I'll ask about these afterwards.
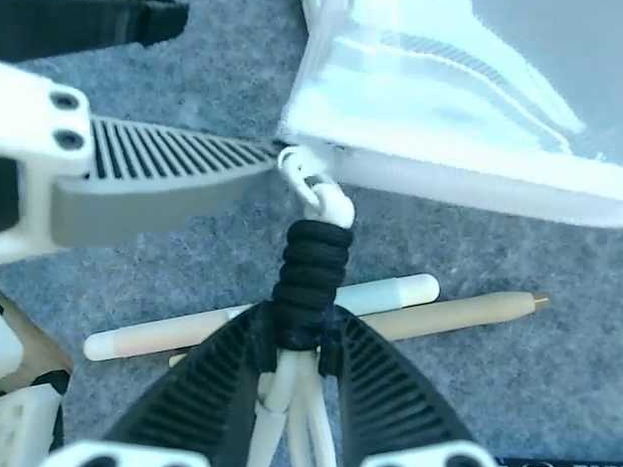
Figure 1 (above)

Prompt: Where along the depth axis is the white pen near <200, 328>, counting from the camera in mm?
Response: about 171mm

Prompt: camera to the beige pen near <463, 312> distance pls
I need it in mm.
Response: about 160mm

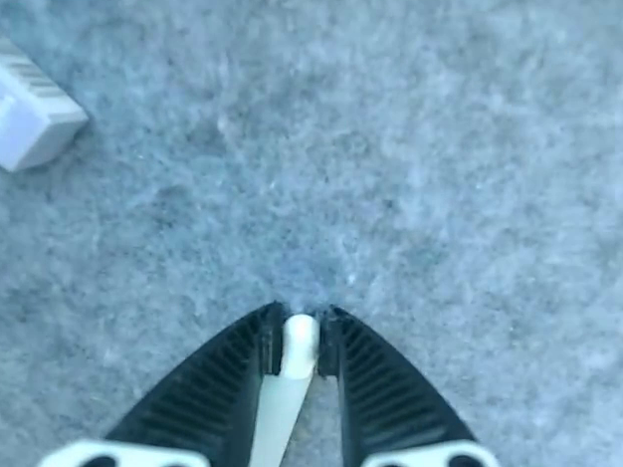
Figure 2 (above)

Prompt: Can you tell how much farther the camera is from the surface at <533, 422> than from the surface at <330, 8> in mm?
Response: about 30mm

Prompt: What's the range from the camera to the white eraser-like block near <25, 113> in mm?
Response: about 93mm

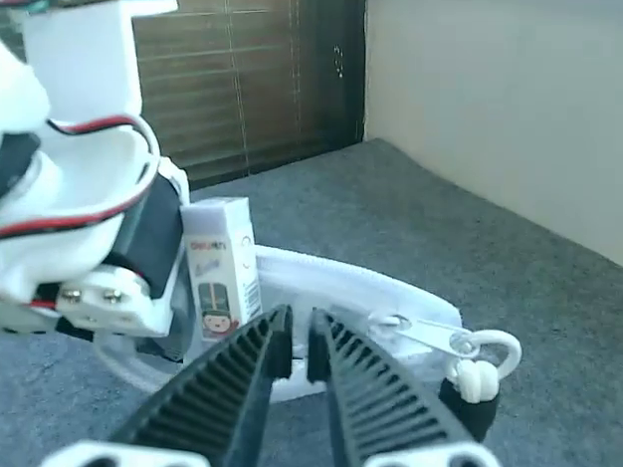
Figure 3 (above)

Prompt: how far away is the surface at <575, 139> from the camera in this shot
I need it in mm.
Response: about 416mm

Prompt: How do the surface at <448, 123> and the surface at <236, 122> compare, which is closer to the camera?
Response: the surface at <448, 123>

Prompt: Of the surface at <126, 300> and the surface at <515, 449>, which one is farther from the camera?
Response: the surface at <515, 449>

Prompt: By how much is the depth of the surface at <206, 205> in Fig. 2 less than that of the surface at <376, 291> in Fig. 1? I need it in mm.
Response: 55mm

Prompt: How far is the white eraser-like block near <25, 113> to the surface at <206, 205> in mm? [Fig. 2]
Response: about 41mm

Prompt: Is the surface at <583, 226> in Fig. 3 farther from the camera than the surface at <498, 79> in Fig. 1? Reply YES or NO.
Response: YES

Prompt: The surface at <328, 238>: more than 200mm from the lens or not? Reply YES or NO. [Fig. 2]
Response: NO

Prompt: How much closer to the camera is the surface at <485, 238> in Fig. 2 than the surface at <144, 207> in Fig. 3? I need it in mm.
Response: 27mm

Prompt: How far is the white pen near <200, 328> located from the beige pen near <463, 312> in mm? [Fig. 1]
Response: about 97mm

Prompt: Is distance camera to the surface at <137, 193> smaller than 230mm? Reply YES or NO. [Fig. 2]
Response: YES

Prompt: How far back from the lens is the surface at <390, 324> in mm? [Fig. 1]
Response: about 162mm

